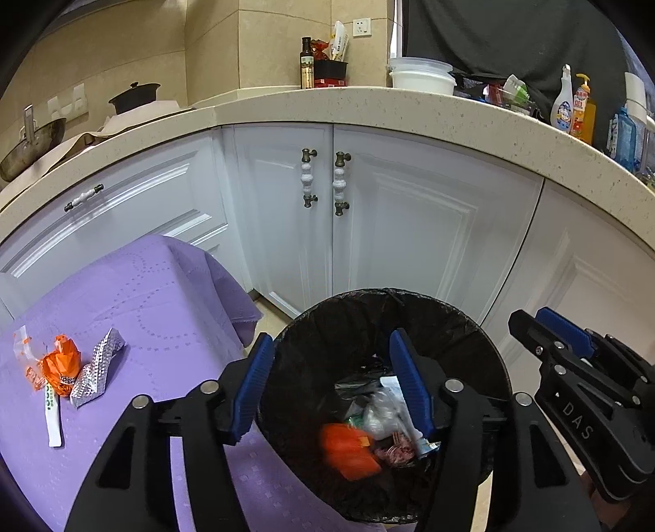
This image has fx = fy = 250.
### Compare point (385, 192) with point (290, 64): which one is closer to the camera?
point (385, 192)

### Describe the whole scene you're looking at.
You're in a kitchen with white cabinets under a curved, pale countertop that holds bottles, containers and cookware. A bin with a black liner stands on the floor with some rubbish inside, next to a table covered in purple cloth with a few crumpled wrappers on it. Black gripper arms with blue pads reach in from the bottom and right.

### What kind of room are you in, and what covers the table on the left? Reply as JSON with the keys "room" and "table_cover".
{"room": "kitchen", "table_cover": "purple cloth"}

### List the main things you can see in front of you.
Cabinets, countertop, lined bin, purple cloth, wrappers, bottles, dark pot, pan, gripper arms.

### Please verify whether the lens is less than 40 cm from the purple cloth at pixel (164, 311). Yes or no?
yes

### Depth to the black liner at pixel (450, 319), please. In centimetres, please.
about 29.3 cm

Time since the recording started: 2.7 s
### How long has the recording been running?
2.7 seconds

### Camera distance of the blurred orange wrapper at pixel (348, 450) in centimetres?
about 26.2 cm

